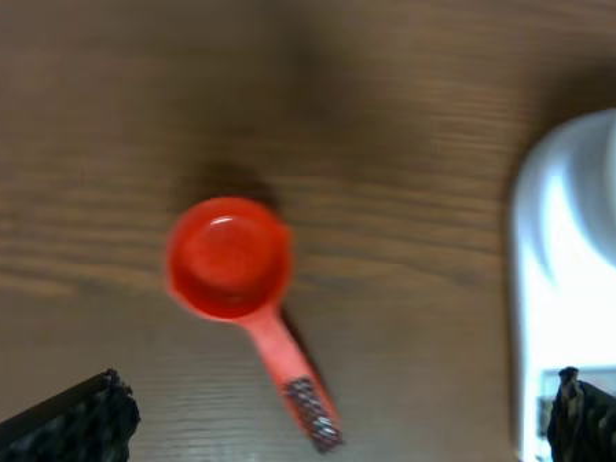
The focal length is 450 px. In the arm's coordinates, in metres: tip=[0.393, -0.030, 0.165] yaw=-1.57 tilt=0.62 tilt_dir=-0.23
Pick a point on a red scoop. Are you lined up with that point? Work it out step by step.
Red scoop: pixel (239, 275)
Spot straight below the gripper: (297, 348)
Gap right in the picture ~ -0.033 m
Gap up in the picture ~ 0.041 m
Picture right, in the arm's axes = (cos(yaw), sin(yaw)) = (cos(-1.57), sin(-1.57)) = (0.001, -1.000)
Picture up, in the arm's axes = (-sin(yaw), cos(yaw)) = (1.000, 0.001)
Move = gap right * picture right + gap up * picture up = -0.033 * (0.001, -1.000) + 0.041 * (1.000, 0.001) = (0.041, 0.033) m
Goal = tip + move = (0.393, -0.030) + (0.041, 0.033) = (0.434, 0.003) m
Length of the move = sqrt(0.041**2 + 0.033**2) = 0.053 m
Lined up (within 0.02 m)? 0.053 >= 0.02, so no
